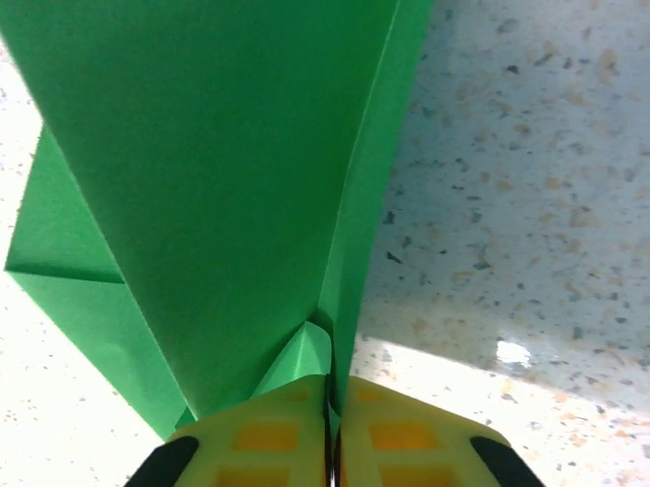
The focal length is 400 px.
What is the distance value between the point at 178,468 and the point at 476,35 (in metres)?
0.09

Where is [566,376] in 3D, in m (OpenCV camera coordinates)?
(0.058, 0.031, 0.095)

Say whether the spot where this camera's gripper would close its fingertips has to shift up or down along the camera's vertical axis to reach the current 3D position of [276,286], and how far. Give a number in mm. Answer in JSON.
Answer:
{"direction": "up", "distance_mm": 25}

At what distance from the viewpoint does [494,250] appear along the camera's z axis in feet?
0.30

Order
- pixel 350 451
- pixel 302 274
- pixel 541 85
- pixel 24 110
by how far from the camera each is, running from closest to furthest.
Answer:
pixel 350 451
pixel 541 85
pixel 302 274
pixel 24 110

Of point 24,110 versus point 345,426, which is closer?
point 345,426

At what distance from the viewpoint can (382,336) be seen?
10.8 centimetres

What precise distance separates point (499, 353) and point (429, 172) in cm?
4.8

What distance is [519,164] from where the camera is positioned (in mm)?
85

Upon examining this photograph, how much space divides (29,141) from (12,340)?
90 mm

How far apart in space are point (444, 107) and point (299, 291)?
0.06 m

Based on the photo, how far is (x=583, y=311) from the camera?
0.292 ft

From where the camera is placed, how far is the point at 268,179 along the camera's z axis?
80 millimetres

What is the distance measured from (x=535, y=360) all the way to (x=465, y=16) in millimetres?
79

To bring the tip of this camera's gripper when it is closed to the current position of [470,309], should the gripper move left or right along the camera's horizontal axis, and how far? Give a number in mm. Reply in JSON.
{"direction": "right", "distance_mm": 34}

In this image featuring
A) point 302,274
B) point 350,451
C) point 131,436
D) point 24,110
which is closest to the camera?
point 350,451

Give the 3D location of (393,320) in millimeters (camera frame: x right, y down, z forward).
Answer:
(18, 19, 105)

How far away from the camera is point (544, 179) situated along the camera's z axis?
0.08 meters

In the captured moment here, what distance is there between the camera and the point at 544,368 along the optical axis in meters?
0.10

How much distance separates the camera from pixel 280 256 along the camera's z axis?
9.3 cm

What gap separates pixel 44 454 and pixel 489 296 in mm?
213

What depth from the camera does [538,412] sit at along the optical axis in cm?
9.9

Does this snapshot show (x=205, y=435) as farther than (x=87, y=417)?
No

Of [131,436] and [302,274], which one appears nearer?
[302,274]

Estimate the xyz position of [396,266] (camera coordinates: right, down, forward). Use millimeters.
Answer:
(18, 5, 100)

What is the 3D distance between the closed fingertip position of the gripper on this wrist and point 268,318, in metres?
0.03

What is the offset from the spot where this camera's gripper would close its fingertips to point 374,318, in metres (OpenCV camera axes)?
(0.011, -0.016, 0.014)
